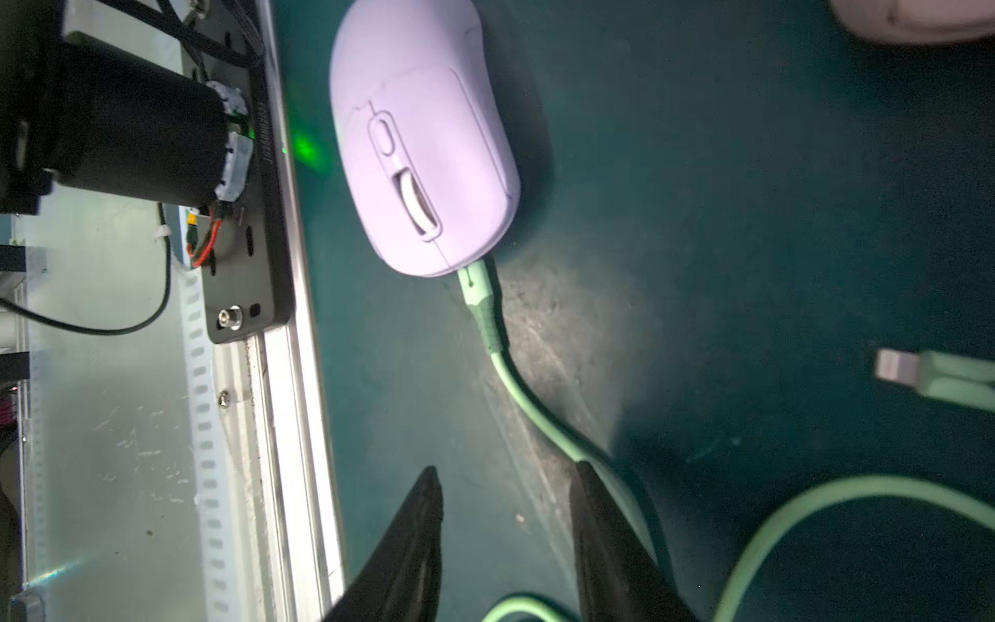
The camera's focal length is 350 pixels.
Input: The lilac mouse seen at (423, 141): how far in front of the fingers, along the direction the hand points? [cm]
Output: 5.7
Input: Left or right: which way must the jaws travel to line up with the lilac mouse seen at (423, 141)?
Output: left
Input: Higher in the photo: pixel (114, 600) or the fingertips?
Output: the fingertips
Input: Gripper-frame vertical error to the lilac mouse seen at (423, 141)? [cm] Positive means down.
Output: -7.8
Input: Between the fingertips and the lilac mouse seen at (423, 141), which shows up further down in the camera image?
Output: the fingertips
